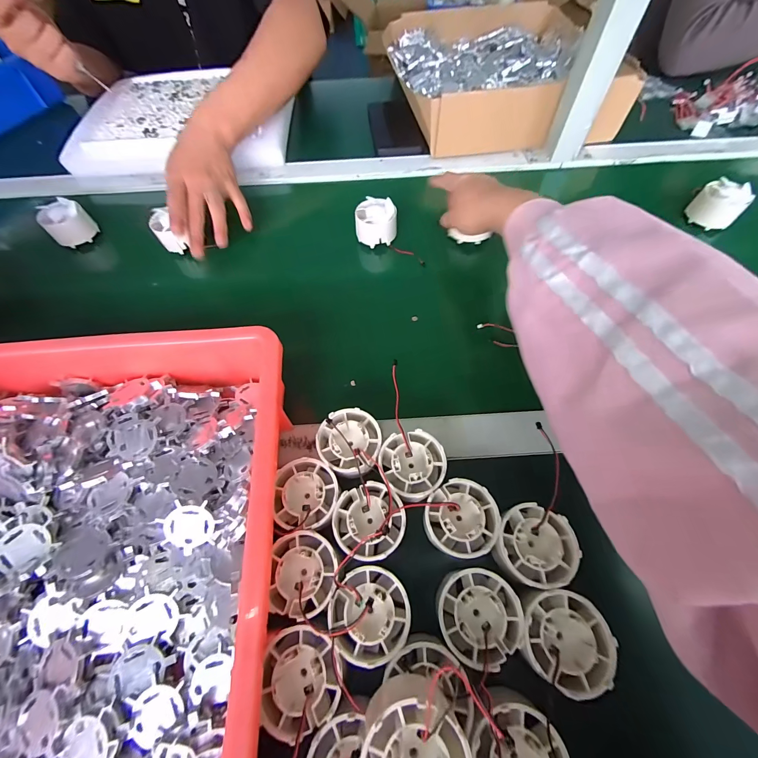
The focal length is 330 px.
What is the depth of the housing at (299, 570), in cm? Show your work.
Endpoints: (301, 530), (301, 621)
Real size ~ 6.3 cm
Size in pixels = 621 - 530 = 91 px
Depth = focal length * real size / size in pixels = 330 * 6.3 / 91 = 22.8 cm
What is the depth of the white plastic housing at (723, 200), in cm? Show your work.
Endpoints: (749, 182), (704, 230)
Real size ~ 8.4 cm
Size in pixels = sqrt((749 - 704)**2 + (230 - 182)**2) = 66 px
Depth = focal length * real size / size in pixels = 330 * 8.4 / 66 = 42.0 cm
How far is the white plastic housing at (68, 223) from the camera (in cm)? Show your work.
Endpoints: (48, 203), (88, 243)
Real size ~ 7.4 cm
Size in pixels = sqrt((88 - 48)**2 + (243 - 203)**2) = 57 px
Depth = focal length * real size / size in pixels = 330 * 7.4 / 57 = 42.8 cm
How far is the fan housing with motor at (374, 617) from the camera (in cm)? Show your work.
Endpoints: (369, 565), (369, 670)
Real size ~ 6.9 cm
Size in pixels = 670 - 565 = 105 px
Depth = focal length * real size / size in pixels = 330 * 6.9 / 105 = 21.7 cm
